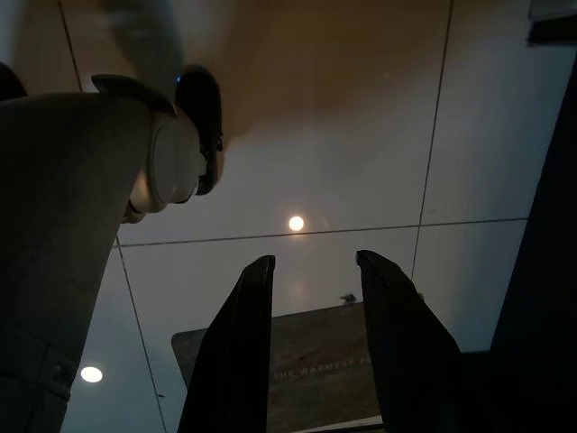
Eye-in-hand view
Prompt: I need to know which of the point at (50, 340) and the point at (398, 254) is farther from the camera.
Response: The point at (398, 254).

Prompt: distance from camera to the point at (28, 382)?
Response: Roughly 10.0 cm.

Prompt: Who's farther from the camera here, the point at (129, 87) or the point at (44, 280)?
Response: The point at (129, 87).

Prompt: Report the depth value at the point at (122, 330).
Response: Roughly 68.7 cm.

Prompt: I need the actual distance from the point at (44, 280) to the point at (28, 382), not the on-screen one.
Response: Roughly 2.7 cm.

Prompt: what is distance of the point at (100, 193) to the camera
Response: Roughly 14.1 cm.

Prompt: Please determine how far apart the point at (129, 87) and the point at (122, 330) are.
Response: Roughly 59.9 cm.

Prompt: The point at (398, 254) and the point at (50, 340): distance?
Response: Roughly 62.7 cm.

